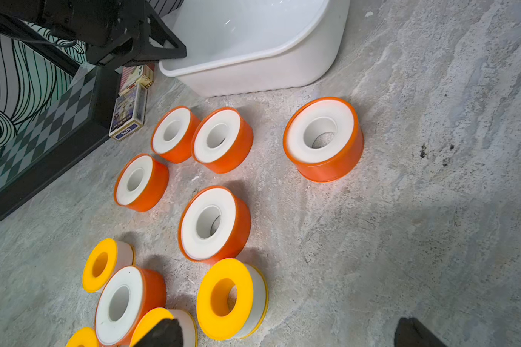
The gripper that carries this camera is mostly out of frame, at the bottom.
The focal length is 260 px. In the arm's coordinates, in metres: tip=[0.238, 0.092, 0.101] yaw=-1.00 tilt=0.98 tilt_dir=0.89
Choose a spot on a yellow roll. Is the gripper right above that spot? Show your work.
Yellow roll: at (223, 324)
Going straight down, the gripper lands at: (346, 326)
Offset right in the image ≈ -0.088 m
Offset up in the image ≈ 0.000 m
Image right, in the arm's axes = (cos(yaw), sin(yaw)) = (cos(-1.00), sin(-1.00)) = (0.540, -0.841)
Image up, in the arm's axes = (-sin(yaw), cos(yaw)) = (0.841, 0.540)
Move = offset right · image right + offset up · image up = -0.088 · (0.540, -0.841) + 0.000 · (0.841, 0.540) = (-0.048, 0.074) m
New position = tip + move = (0.238, 0.092) + (-0.048, 0.074) = (0.190, 0.166) m
Length of the move = √((-0.048)² + 0.074²) = 0.088 m
Lined up (within 0.02 m)? 0.088 ≥ 0.02, so no
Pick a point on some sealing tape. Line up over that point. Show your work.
Sealing tape: at (140, 187)
Going straight down, the gripper lands at: (346, 326)
Offset right in the image ≈ -0.231 m
Offset up in the image ≈ 0.136 m
Image right, in the arm's axes = (cos(yaw), sin(yaw)) = (cos(-1.00), sin(-1.00)) = (0.540, -0.841)
Image up, in the arm's axes = (-sin(yaw), cos(yaw)) = (0.841, 0.540)
Move = offset right · image right + offset up · image up = -0.231 · (0.540, -0.841) + 0.136 · (0.841, 0.540) = (-0.010, 0.268) m
New position = tip + move = (0.238, 0.092) + (-0.010, 0.268) = (0.228, 0.360) m
Length of the move = √((-0.010)² + 0.268²) = 0.268 m
Lined up before moving (within 0.02 m)? 0.268 ≥ 0.02, so no
